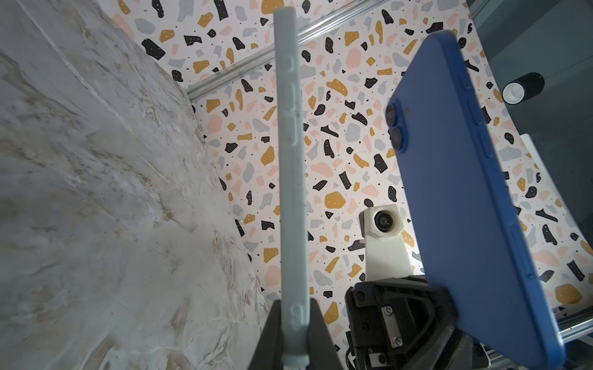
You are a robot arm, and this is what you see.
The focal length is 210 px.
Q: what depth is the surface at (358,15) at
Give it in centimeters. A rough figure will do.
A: 67 centimeters
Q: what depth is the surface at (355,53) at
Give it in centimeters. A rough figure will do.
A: 68 centimeters
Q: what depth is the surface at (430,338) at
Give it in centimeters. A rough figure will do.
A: 13 centimeters
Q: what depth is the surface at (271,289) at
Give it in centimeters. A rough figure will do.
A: 65 centimeters
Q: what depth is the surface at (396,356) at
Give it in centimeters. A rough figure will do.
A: 16 centimeters
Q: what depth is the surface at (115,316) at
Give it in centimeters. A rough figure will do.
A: 20 centimeters
